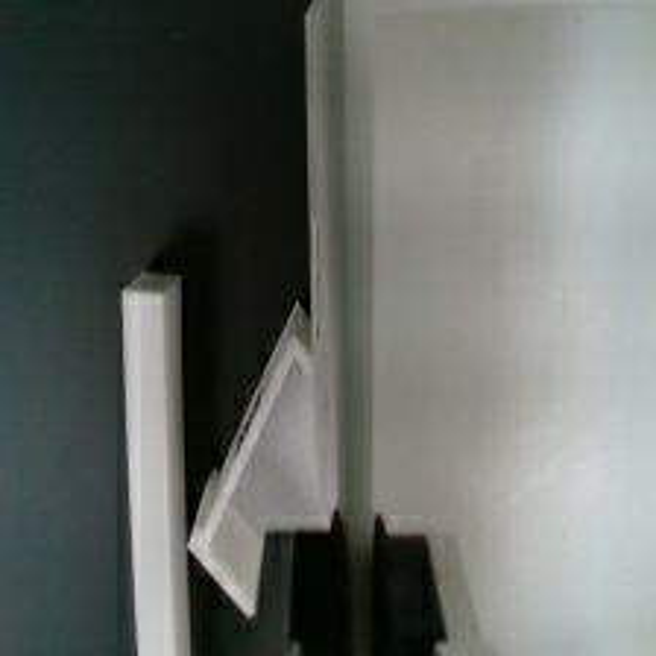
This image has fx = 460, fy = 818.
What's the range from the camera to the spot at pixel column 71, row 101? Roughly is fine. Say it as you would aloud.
Two hundred forty-six millimetres.
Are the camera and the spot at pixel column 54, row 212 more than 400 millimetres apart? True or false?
False.
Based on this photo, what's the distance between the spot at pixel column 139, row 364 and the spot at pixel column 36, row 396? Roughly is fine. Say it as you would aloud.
Eighty millimetres.
